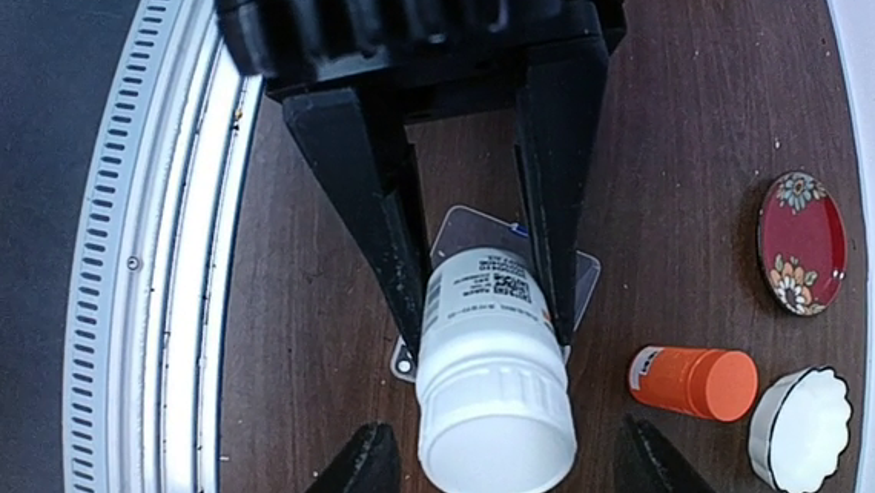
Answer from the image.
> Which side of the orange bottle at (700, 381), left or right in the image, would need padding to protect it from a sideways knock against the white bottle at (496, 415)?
Left
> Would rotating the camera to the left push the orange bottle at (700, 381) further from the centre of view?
Yes
